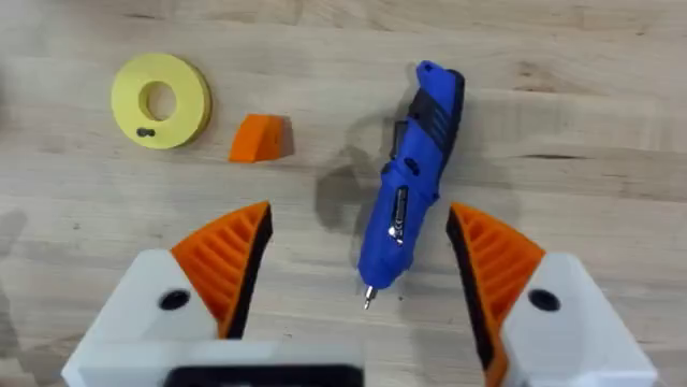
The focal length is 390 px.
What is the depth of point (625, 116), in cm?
36.2
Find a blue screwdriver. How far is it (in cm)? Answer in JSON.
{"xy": [425, 132], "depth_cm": 33.6}
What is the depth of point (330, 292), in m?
0.398
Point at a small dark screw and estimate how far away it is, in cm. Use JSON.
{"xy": [144, 132], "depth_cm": 36.0}
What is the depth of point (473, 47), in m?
0.362
